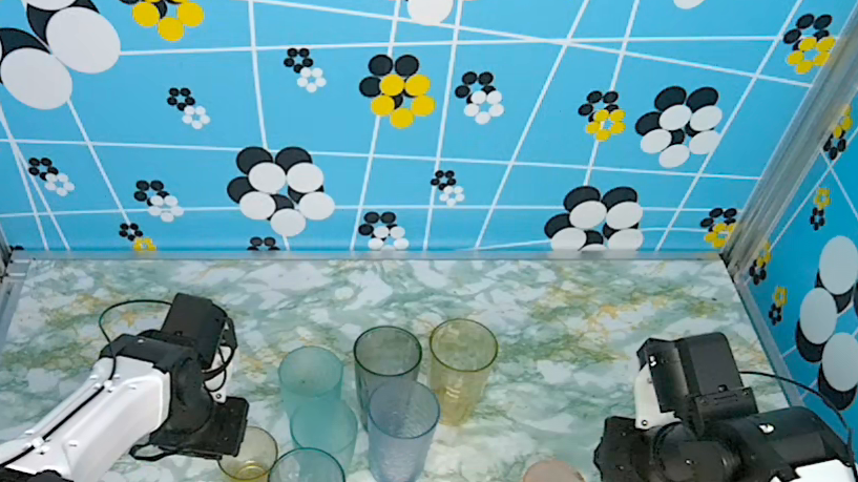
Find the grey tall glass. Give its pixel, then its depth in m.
(378, 354), 0.962 m
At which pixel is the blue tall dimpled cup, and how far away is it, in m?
(401, 422), 0.955 m
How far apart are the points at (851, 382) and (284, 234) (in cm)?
82.0
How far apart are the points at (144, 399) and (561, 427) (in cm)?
62.8
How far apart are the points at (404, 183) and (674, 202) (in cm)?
41.8
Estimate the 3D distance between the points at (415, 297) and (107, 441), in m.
0.685
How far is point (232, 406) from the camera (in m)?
0.852
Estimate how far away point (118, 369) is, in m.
0.646
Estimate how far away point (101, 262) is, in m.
1.227
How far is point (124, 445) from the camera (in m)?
0.614
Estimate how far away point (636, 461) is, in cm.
71.9
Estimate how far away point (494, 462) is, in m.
0.997
